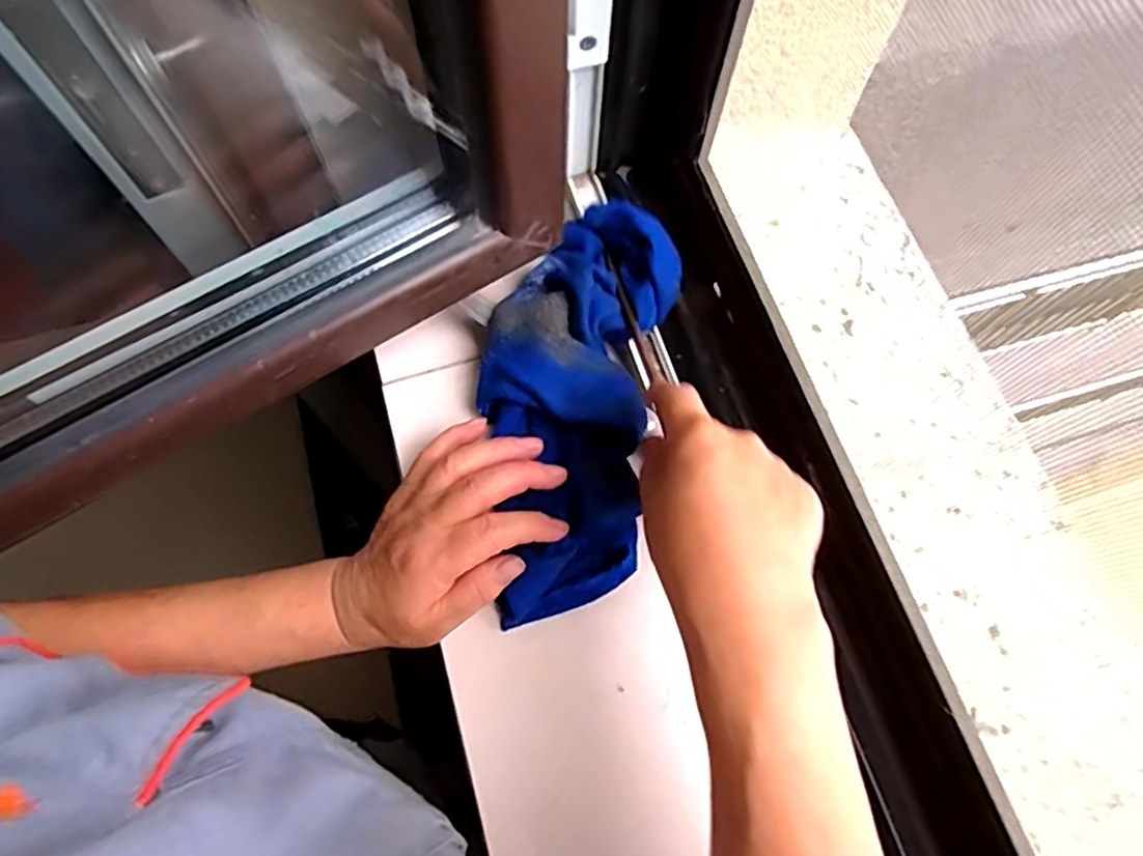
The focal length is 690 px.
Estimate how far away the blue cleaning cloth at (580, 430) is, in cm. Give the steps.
Edge pixels: (599, 204), (531, 622)
Real size ≈ 24.5 cm
Apparent size = √((599 − 531)² + (622 − 204)²) = 423 px
Depth = focal length × real size ÷ apparent size = 690 × 24.5 ÷ 423 = 40.0 cm
